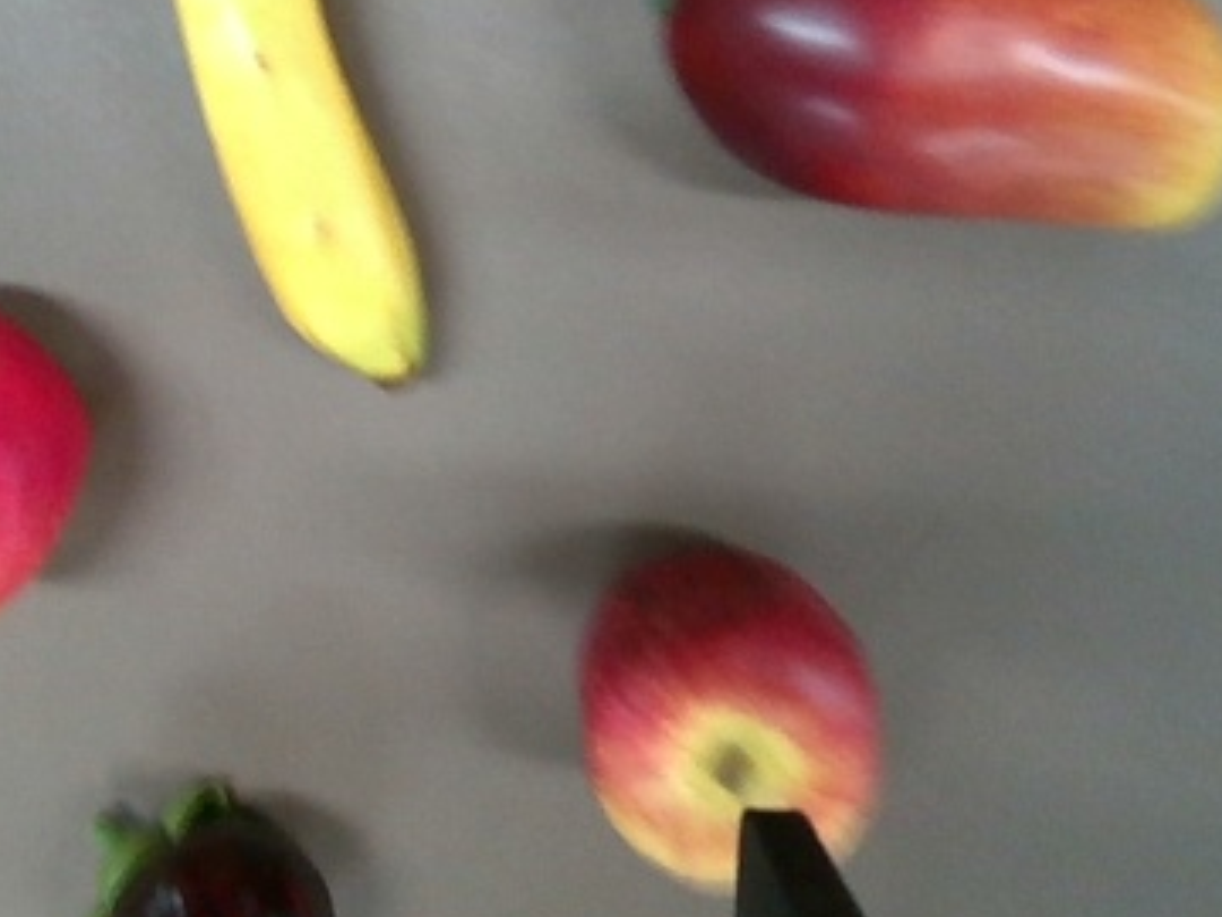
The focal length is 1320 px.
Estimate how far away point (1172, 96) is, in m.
0.256
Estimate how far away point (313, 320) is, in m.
0.304
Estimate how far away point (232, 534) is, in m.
0.351
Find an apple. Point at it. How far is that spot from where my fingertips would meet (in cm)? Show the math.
Where the fingertips would meet: at (349, 879), depth ≈ 16.4 cm
Apple: at (731, 711), depth ≈ 28.0 cm
Forward = object depth - fingertip depth = 28.0 - 16.4 = 11.6 cm
Right of the fingertips ≈ 7.4 cm
Down from the fingertips ≈ 0.8 cm
Total distance = √(forward² + right² + down²) = √(11.6² + 7.4² + 0.8²) = 13.8 cm
